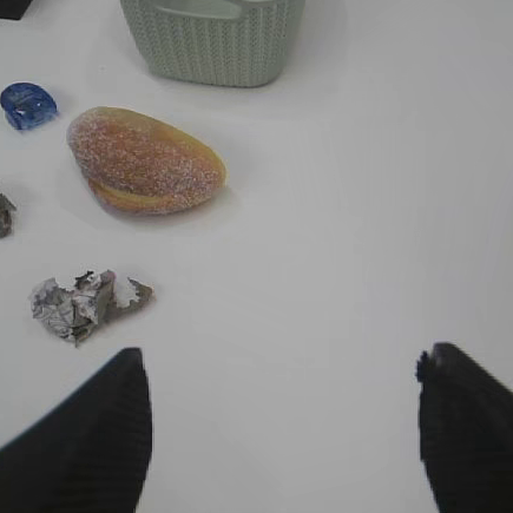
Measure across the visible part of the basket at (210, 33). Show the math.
True size ≈ 13.4 cm
Edges: (131, 34), (295, 34)
Size in the image = 295 − 131 = 164 px
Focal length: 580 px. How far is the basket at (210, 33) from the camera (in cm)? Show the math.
Depth = focal length × true size / size in the image = 580 × 13.4 / 164 = 47.4 cm
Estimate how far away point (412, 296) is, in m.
0.39
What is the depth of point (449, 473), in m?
0.10
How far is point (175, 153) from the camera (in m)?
0.39
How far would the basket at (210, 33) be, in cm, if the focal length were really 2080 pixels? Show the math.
Depth = focal length × true size / size in the image = 2080 × 13.4 / 164 = 170.0 cm
